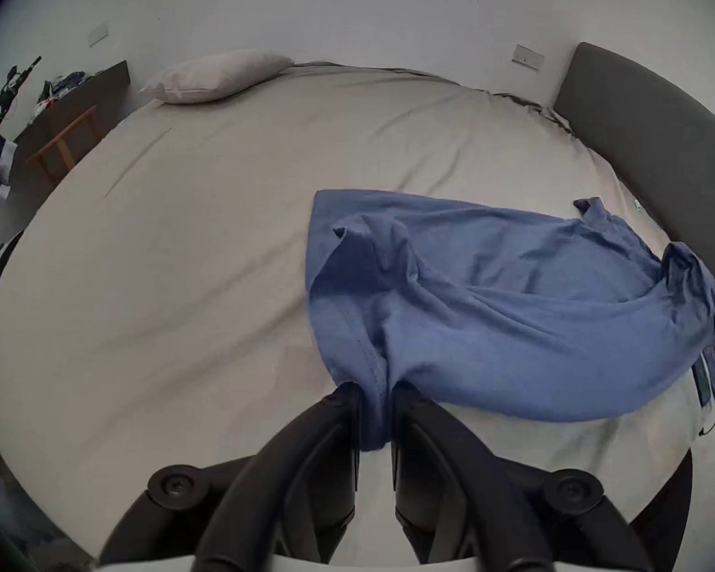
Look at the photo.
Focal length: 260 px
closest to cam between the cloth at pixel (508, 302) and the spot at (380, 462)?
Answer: The spot at (380, 462)
